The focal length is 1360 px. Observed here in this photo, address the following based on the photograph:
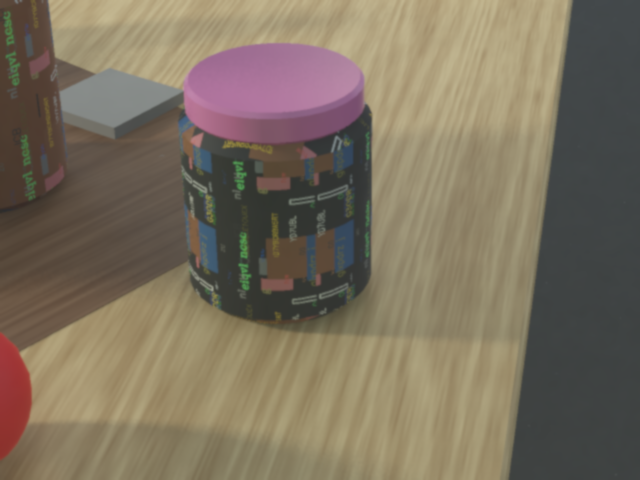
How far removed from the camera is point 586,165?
219.0 centimetres

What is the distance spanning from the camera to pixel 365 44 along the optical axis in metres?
0.903

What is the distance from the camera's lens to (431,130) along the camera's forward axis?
790 mm

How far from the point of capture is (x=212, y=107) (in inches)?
22.54

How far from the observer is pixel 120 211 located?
711 millimetres

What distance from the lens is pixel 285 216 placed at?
58.4cm

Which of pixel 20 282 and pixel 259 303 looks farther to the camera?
pixel 20 282

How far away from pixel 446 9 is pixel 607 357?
34.79 inches

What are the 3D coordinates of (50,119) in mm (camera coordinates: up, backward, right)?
(63, -707, -140)

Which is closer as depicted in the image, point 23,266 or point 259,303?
point 259,303

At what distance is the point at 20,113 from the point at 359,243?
0.640 ft

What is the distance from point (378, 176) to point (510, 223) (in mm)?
84

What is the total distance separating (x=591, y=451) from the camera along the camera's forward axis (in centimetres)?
157.5

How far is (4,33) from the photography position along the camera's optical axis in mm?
662

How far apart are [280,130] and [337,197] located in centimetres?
4.3

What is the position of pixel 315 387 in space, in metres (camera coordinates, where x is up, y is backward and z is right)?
(-0.063, -0.577, -0.002)
